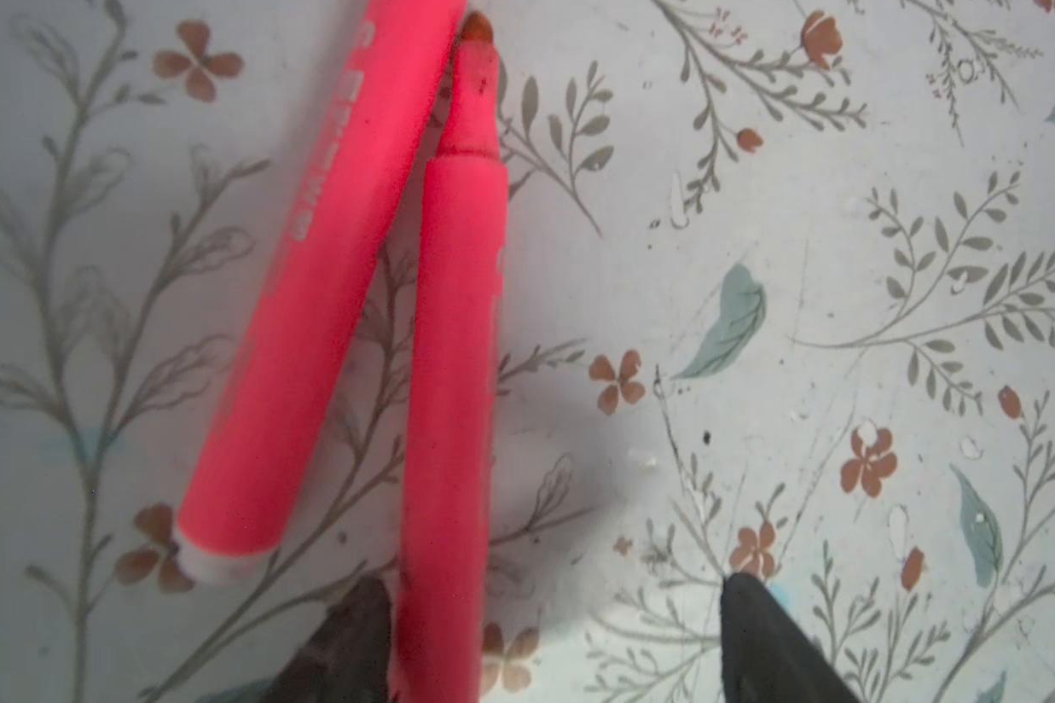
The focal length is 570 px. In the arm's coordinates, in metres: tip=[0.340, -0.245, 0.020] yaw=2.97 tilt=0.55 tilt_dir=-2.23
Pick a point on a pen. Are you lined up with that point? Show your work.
Pen: at (312, 300)
Going straight down, the gripper lands at: (530, 557)
Offset right in the image ≈ -0.038 m
Offset up in the image ≈ 0.048 m
Image right, in the arm's axes = (cos(yaw), sin(yaw)) = (cos(2.97), sin(2.97)) = (-0.985, 0.171)
Image up, in the arm's axes = (-sin(yaw), cos(yaw)) = (-0.171, -0.985)
Move = offset right · image right + offset up · image up = -0.038 · (-0.985, 0.171) + 0.048 · (-0.171, -0.985) = (0.029, -0.054) m
Target = tip + move = (0.340, -0.245) + (0.029, -0.054) = (0.369, -0.299) m
Distance to move = √(0.029² + (-0.054)²) = 0.061 m
Lined up (within 0.02 m)? 0.061 ≥ 0.02, so no
